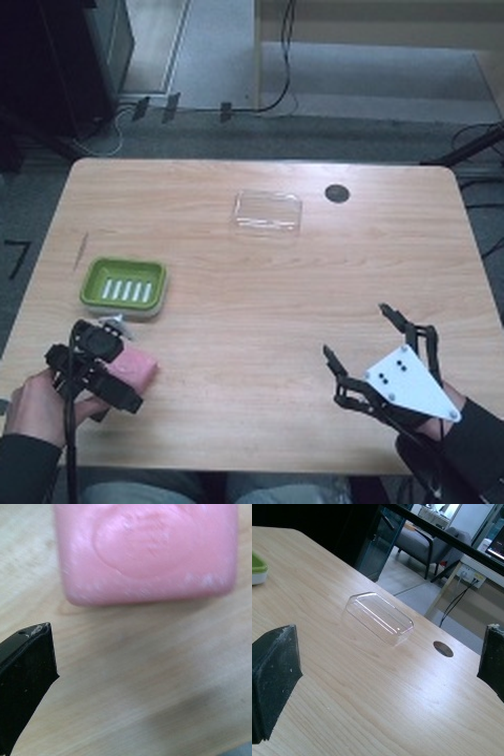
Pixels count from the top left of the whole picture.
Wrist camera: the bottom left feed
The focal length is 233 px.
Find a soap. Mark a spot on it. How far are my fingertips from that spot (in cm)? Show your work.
Where the fingertips would meet: pixel (167, 640), depth ≈ 11.2 cm
Soap: pixel (146, 549), depth ≈ 9.6 cm
Forward = object depth - fingertip depth = 9.6 - 11.2 = -1.6 cm
Right of the fingertips ≈ -1.0 cm
Down from the fingertips ≈ -3.9 cm
Straight-line distance = √(forward² + right² + down²) = √((-1.6)² + (-1.0)² + (-3.9)²) = 4.3 cm
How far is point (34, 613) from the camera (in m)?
0.13
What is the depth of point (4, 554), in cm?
12.5
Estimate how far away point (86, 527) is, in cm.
9.5
